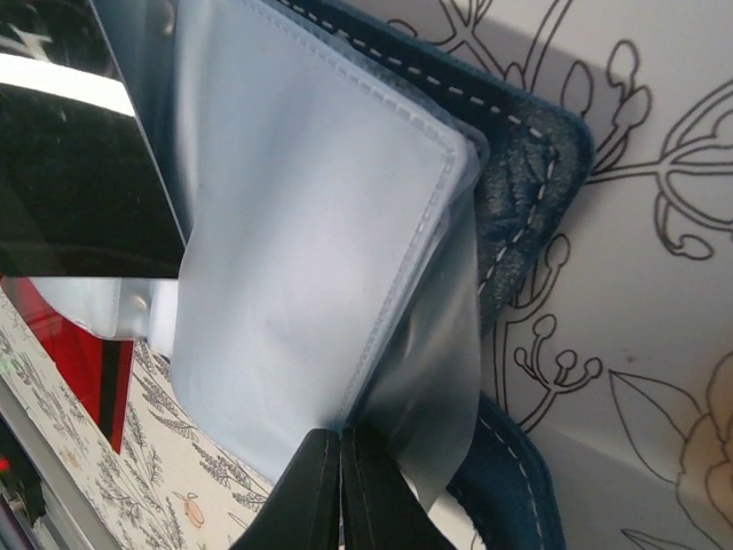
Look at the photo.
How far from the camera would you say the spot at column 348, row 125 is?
6 centimetres.
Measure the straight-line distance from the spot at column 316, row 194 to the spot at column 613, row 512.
6 centimetres.
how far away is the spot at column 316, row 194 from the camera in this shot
7 centimetres.
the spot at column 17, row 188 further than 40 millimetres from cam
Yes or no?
Yes.
